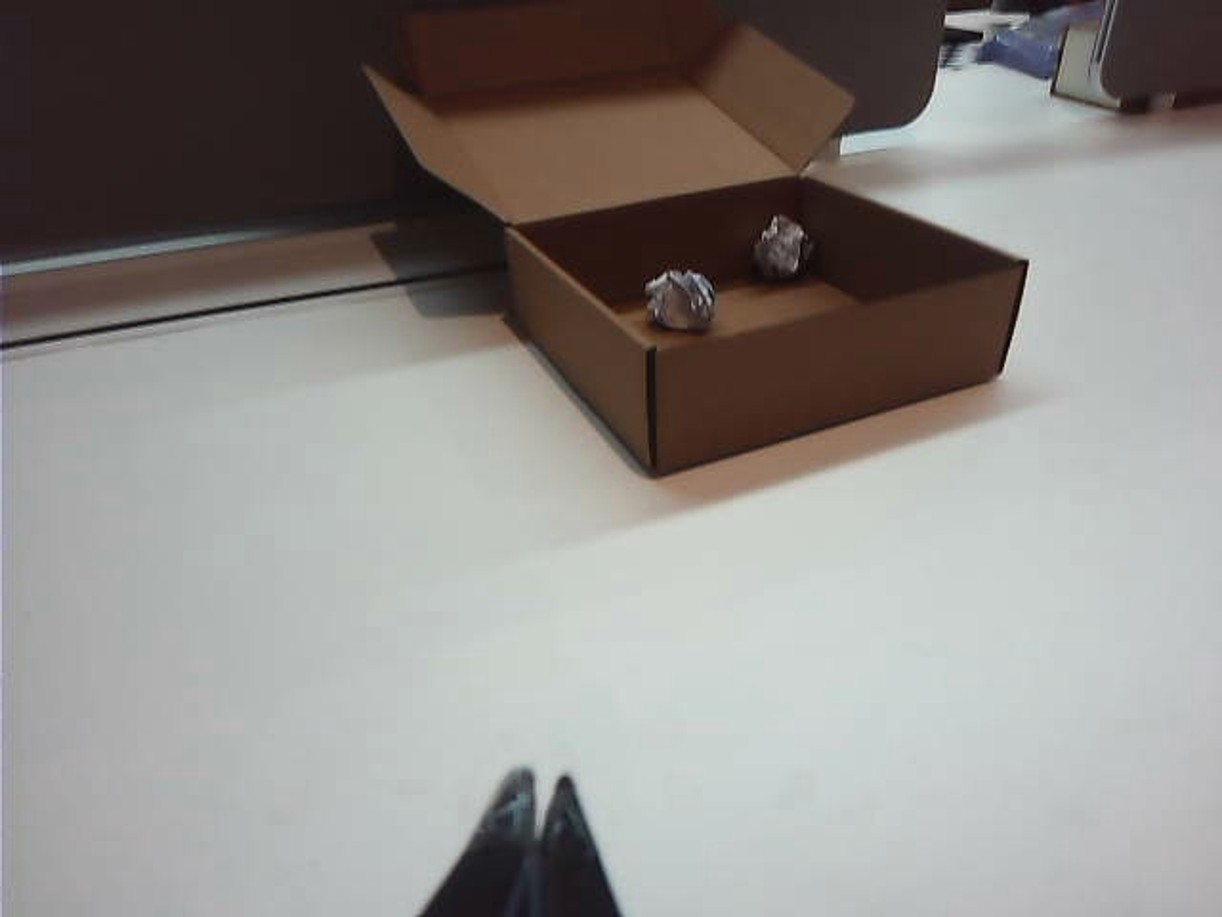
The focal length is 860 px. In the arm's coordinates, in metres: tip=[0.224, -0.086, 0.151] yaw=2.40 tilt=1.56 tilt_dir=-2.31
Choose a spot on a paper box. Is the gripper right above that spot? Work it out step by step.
Paper box: at (821, 373)
Going straight down, the gripper lands: below the picture
Offset right in the picture ≈ 0.091 m
Offset up in the picture ≈ 0.303 m
Picture right, in the arm's axes = (cos(yaw), sin(yaw)) = (cos(2.40), sin(2.40)) = (-0.737, 0.675)
Picture up, in the arm's axes = (-sin(yaw), cos(yaw)) = (-0.675, -0.737)
Move = offset right × picture right + offset up × picture up = 0.091 × (-0.737, 0.675) + 0.303 × (-0.675, -0.737) = (-0.272, -0.162) m
Goal = tip + move = (0.224, -0.086) + (-0.272, -0.162) = (-0.048, -0.248) m
Length of the move = √((-0.272)² + (-0.162)²) = 0.317 m
Lined up (within 0.02 m)? 0.317 ≥ 0.02, so no
